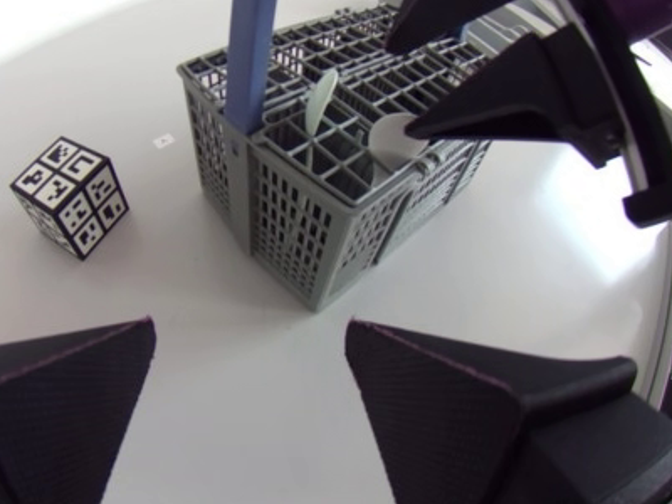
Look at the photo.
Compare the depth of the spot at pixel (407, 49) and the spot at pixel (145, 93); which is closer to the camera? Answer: The spot at pixel (407, 49).
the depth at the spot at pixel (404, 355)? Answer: About 80 mm.
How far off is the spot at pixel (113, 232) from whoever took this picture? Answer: About 261 mm.
